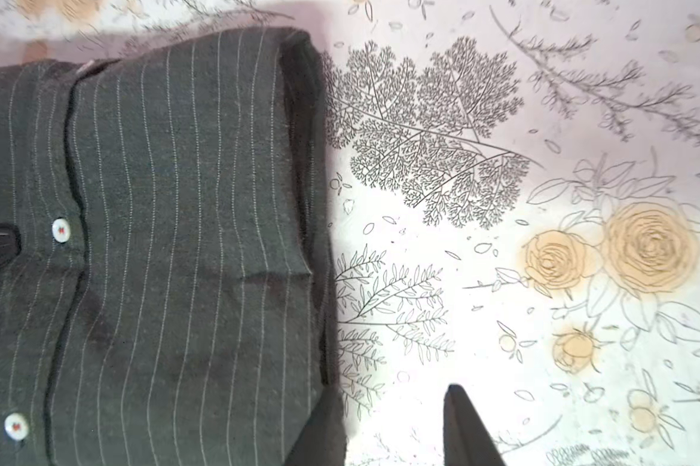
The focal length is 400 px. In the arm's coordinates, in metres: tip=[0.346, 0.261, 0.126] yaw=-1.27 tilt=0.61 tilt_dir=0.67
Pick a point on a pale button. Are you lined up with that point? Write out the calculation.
Pale button: pixel (15, 421)
Where the gripper would land if lowered vertically: (444, 310)
Error right in the image: about -0.205 m
Error up in the image: about -0.049 m
Image right, in the arm's axes = (cos(yaw), sin(yaw)) = (cos(-1.27), sin(-1.27)) = (0.296, -0.955)
Image up, in the arm's axes = (-sin(yaw), cos(yaw)) = (0.955, 0.296)
Move = error right * image right + error up * image up = -0.205 * (0.296, -0.955) + (-0.049) * (0.955, 0.296) = (-0.107, 0.181) m
Goal = tip + move = (0.346, 0.261) + (-0.107, 0.181) = (0.239, 0.442) m
Length of the move = sqrt((-0.107)^2 + 0.181^2) = 0.210 m
Lined up (within 0.02 m)? 0.210 >= 0.02, so no
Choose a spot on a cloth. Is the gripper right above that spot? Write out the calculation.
Cloth: pixel (170, 314)
Where the gripper would land if lowered vertically: (444, 310)
Error right in the image: about -0.131 m
Error up in the image: about 0.000 m
Image right, in the arm's axes = (cos(yaw), sin(yaw)) = (cos(-1.27), sin(-1.27)) = (0.296, -0.955)
Image up, in the arm's axes = (-sin(yaw), cos(yaw)) = (0.955, 0.296)
Move = error right * image right + error up * image up = -0.131 * (0.296, -0.955) + 0.000 * (0.955, 0.296) = (-0.039, 0.125) m
Goal = tip + move = (0.346, 0.261) + (-0.039, 0.125) = (0.307, 0.386) m
Length of the move = sqrt((-0.039)^2 + 0.125^2) = 0.131 m
Lined up (within 0.02 m)? 0.131 >= 0.02, so no
